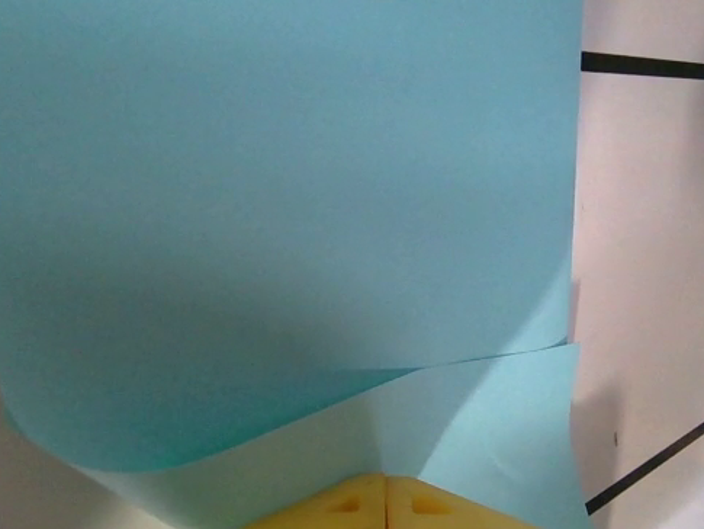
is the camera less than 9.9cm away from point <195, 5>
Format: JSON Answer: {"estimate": true}
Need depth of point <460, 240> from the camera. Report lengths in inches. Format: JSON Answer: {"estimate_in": 3.9}
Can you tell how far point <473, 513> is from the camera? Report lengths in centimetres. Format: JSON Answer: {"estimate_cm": 7.5}
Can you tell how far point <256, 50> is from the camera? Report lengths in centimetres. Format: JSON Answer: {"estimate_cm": 7.7}
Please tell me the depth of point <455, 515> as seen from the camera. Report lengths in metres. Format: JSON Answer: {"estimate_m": 0.075}
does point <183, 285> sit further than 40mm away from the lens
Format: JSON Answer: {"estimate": true}
